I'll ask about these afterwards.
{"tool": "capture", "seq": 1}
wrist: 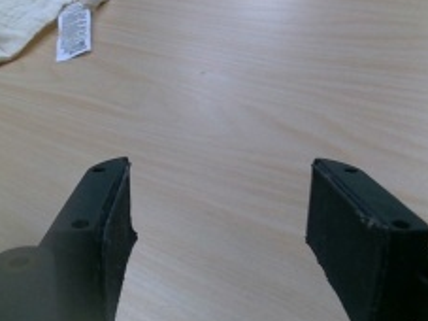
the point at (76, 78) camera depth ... 286mm.
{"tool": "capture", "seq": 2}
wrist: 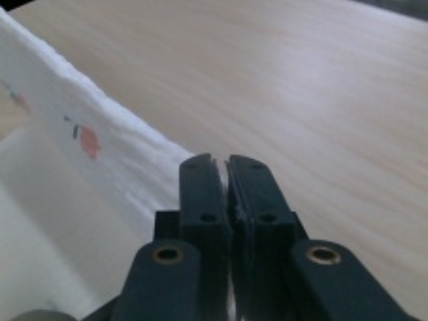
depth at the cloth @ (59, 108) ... 189mm.
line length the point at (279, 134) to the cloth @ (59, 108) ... 179mm.
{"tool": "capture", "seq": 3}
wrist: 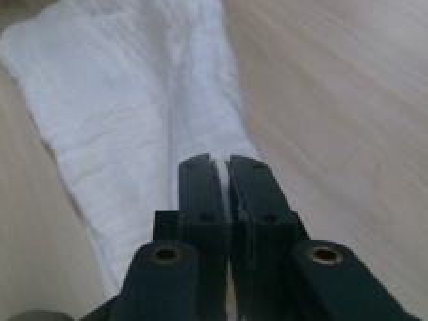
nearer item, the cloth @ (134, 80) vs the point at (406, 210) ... The point at (406, 210).
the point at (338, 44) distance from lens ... 250mm.
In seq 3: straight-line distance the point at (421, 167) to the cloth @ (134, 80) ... 160mm.
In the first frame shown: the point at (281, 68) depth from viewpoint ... 267mm.
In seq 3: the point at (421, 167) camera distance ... 191mm.
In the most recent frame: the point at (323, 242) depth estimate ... 75mm.
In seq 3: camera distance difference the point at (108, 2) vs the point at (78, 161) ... 58mm.
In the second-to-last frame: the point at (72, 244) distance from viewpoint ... 260mm.
